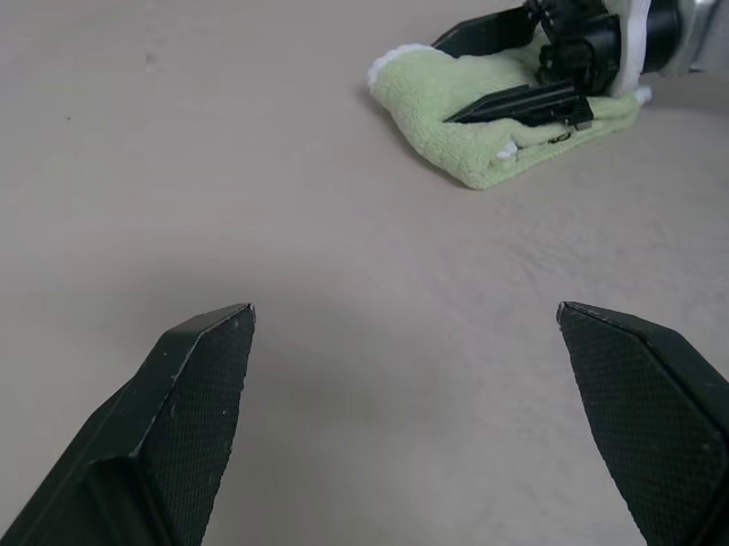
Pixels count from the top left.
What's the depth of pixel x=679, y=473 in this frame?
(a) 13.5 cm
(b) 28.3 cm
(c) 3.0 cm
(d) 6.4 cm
d
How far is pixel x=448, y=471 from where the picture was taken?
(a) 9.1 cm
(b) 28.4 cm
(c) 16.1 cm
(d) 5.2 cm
c
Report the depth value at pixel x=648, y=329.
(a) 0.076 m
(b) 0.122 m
a
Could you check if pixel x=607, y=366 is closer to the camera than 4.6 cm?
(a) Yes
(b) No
b
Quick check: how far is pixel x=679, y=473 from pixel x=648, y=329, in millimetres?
23 mm
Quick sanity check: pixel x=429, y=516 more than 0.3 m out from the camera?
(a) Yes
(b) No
b
